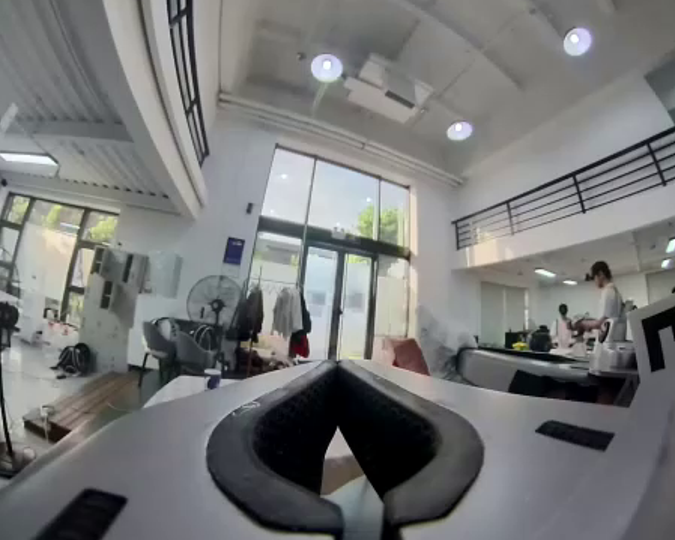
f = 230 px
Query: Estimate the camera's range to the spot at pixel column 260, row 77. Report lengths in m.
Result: The camera is 3.91 m from the spot at pixel column 260, row 77.
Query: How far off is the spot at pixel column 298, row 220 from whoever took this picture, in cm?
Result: 451 cm, roughly.
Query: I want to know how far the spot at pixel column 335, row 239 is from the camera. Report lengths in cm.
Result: Maybe 479 cm.
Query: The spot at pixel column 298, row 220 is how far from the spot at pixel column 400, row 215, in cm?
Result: Estimated: 269 cm.
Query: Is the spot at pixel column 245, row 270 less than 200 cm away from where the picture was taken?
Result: No.
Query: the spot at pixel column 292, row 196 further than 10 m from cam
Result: No.
